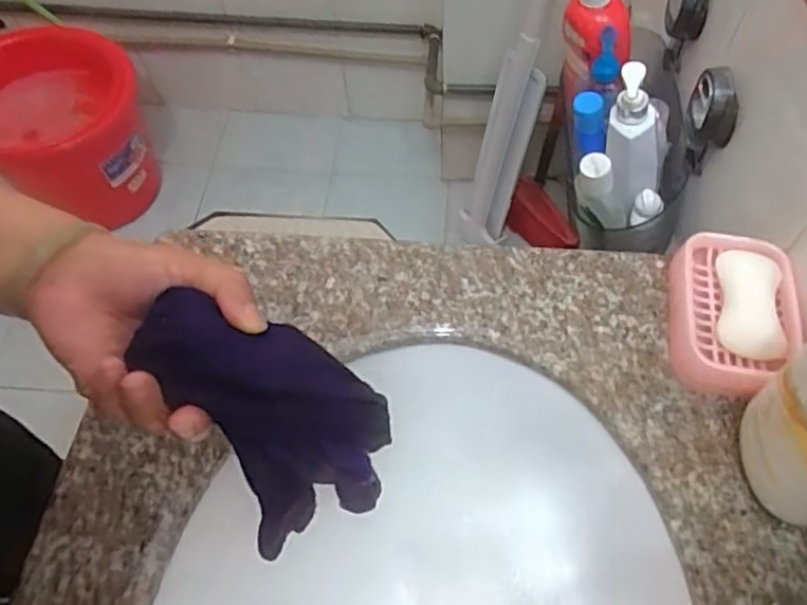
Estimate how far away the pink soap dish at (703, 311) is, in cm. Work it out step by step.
Edges: (735, 235), (735, 398)
Real size ~ 12.6 cm
Size in pixels = 398 - 235 = 163 px
Focal length ~ 640 px
Depth = focal length * real size / size in pixels = 640 * 12.6 / 163 = 49.5 cm
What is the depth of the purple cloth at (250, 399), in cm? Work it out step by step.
Edges: (193, 288), (349, 512)
Real size ~ 14.6 cm
Size in pixels = sqrt((349 - 193)**2 + (512 - 288)**2) = 273 px
Depth = focal length * real size / size in pixels = 640 * 14.6 / 273 = 34.2 cm
